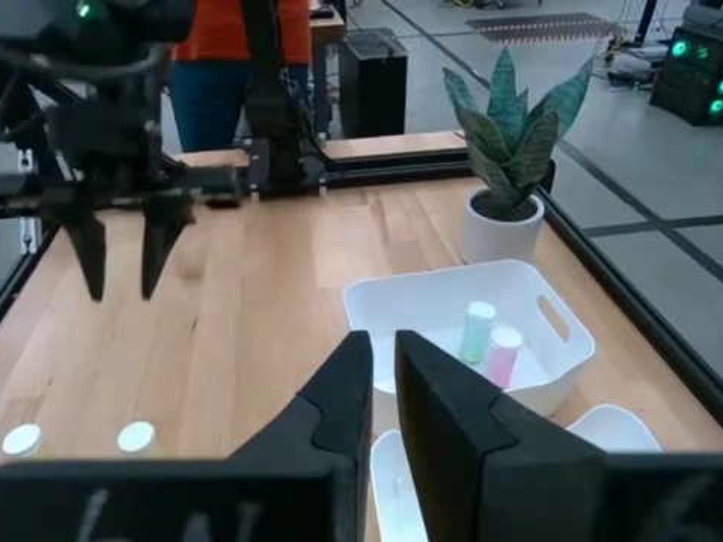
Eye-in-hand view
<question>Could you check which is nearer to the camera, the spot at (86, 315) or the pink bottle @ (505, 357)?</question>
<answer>the pink bottle @ (505, 357)</answer>
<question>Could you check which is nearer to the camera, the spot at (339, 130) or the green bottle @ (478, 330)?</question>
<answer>the green bottle @ (478, 330)</answer>
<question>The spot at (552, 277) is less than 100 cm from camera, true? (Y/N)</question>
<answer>Y</answer>
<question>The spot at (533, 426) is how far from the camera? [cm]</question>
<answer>approx. 6.6 cm</answer>
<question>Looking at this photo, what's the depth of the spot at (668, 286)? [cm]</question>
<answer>approx. 190.3 cm</answer>
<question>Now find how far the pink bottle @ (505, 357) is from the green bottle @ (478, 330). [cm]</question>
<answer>approx. 3.7 cm</answer>
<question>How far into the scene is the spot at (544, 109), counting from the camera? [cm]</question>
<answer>approx. 50.9 cm</answer>
